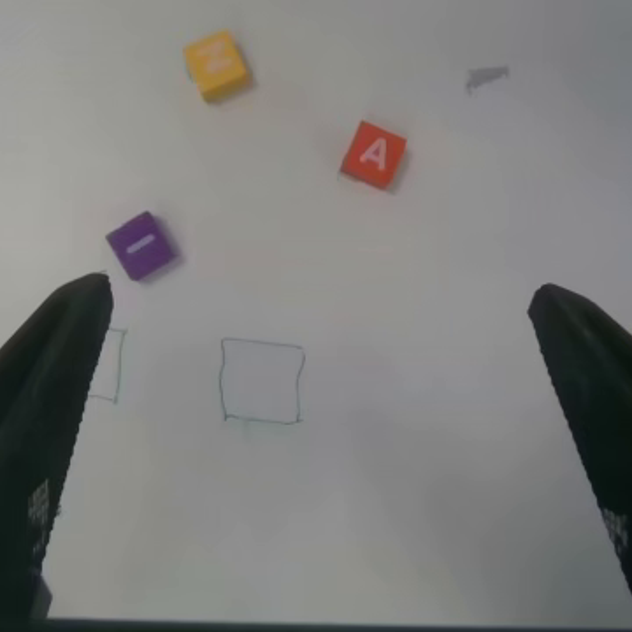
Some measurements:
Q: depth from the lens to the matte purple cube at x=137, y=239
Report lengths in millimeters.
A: approx. 330 mm
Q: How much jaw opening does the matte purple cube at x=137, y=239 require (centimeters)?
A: approx. 2.9 cm
